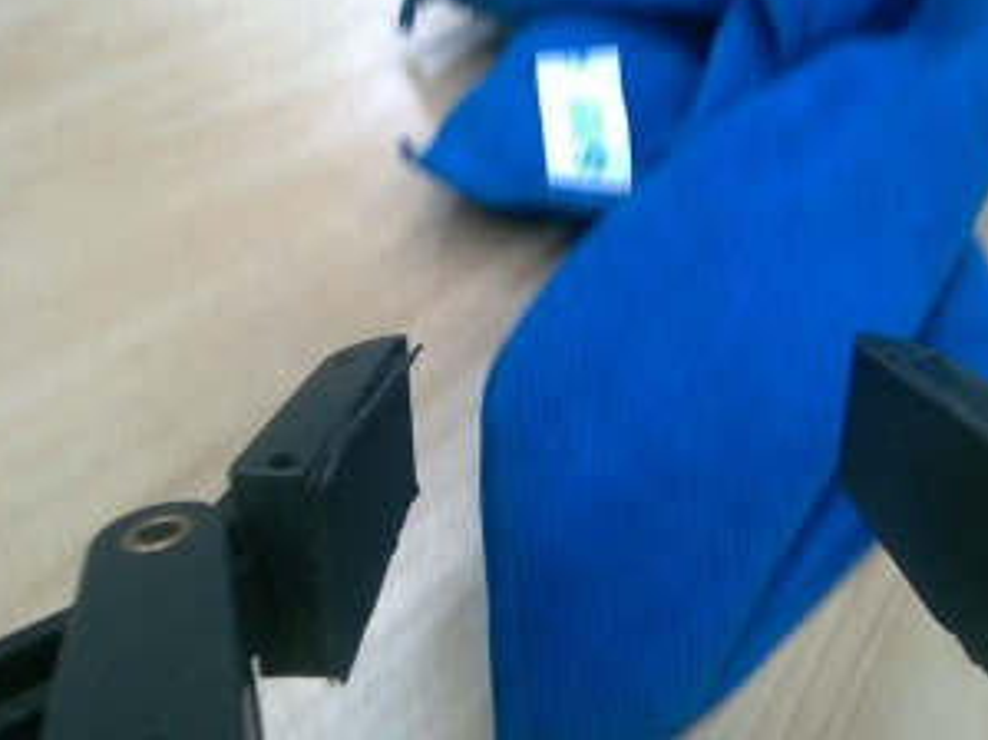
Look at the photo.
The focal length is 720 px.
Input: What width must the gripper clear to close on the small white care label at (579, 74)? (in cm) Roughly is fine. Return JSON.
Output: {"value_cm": 2}
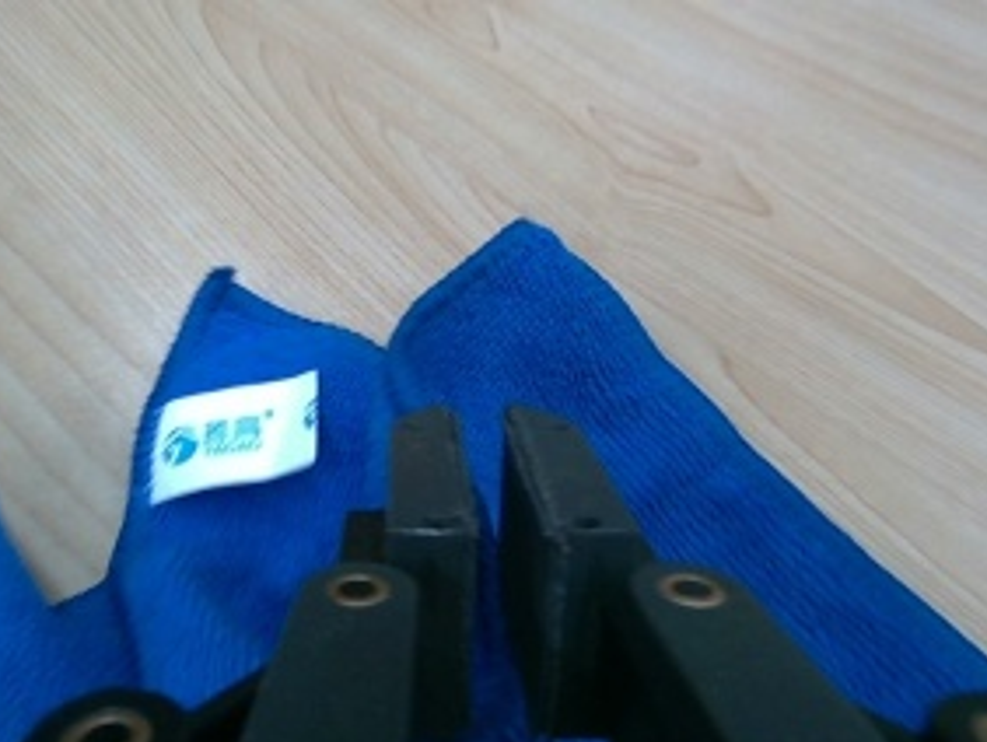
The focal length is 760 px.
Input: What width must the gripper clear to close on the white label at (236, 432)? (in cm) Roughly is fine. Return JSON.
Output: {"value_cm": 3}
